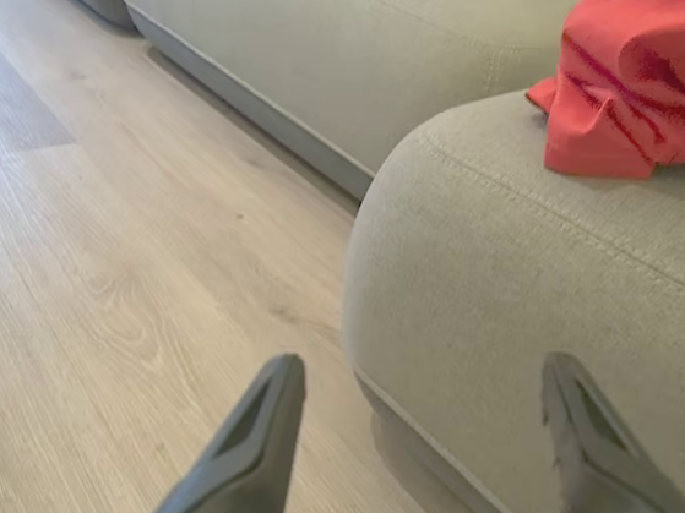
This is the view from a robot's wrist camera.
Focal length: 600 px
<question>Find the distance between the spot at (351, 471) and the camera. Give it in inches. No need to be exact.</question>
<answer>Around 23 in.</answer>
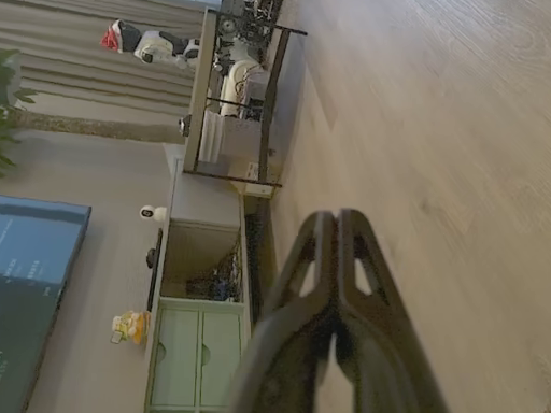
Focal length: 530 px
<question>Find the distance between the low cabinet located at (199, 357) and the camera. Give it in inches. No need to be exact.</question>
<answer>Around 76 in.</answer>
